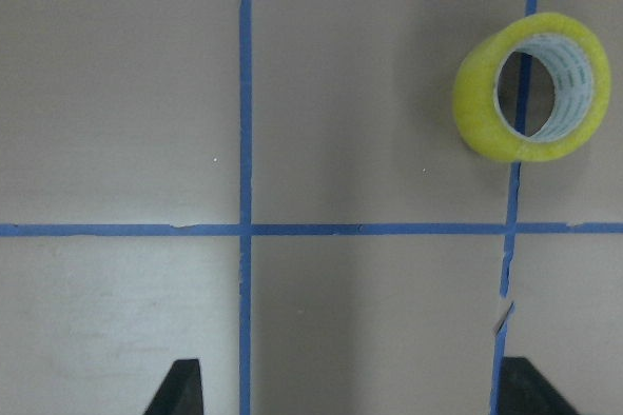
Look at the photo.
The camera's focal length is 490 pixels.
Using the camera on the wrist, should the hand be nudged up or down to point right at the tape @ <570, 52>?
Up
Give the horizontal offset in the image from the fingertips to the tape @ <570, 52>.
18.6 cm to the right
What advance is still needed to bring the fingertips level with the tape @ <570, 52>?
Roughly 26.8 cm
